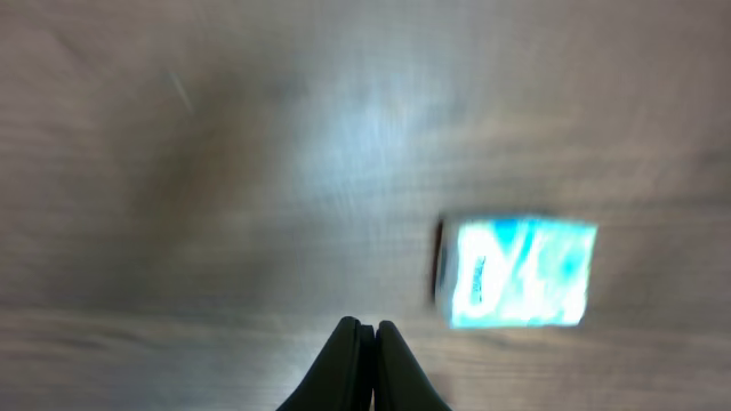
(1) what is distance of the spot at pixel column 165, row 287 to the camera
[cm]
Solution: Around 17.6 centimeters.
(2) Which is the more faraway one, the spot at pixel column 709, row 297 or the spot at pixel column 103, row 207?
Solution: The spot at pixel column 709, row 297 is further away.
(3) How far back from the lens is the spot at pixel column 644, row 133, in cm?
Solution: Close to 21.9 centimeters.
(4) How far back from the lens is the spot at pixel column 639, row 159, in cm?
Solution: Looks like 22.1 centimeters.
